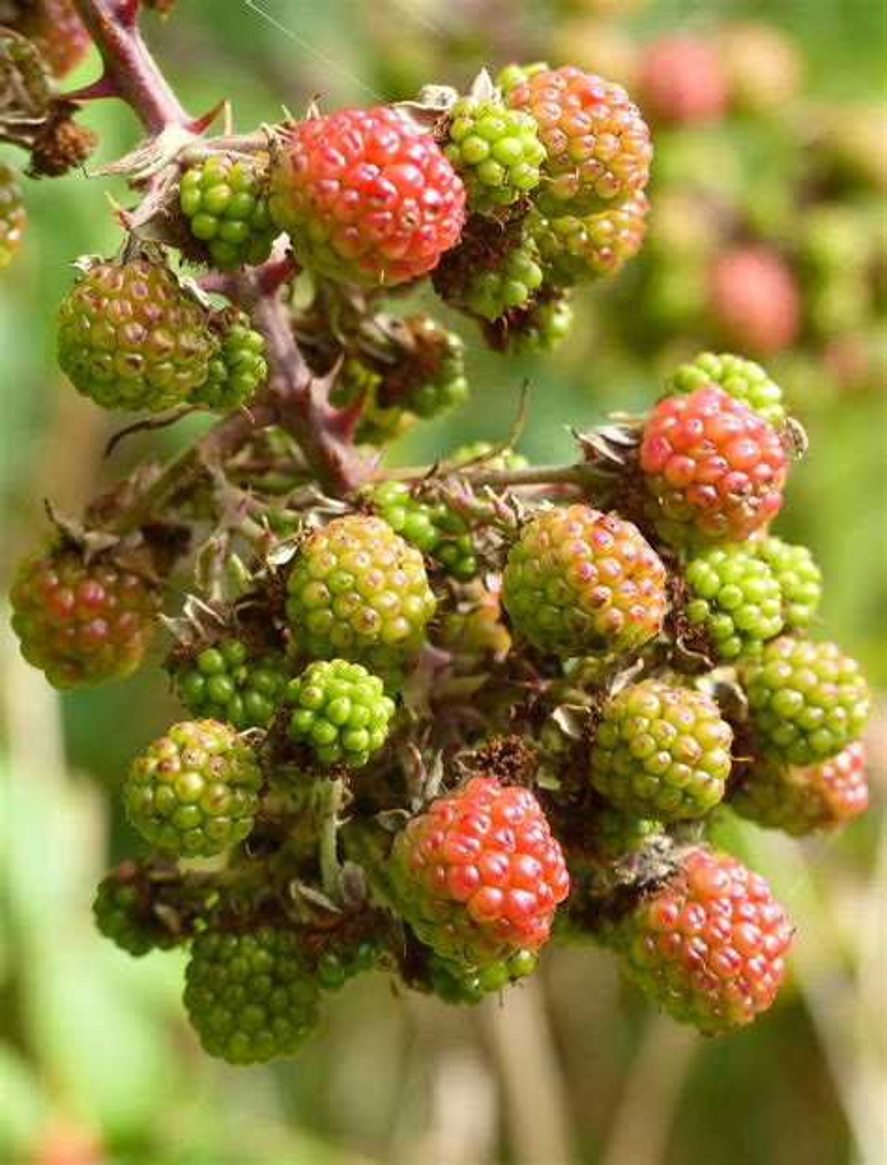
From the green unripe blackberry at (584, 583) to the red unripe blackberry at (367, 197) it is 3 cm.
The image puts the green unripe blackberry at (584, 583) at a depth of 19 cm.
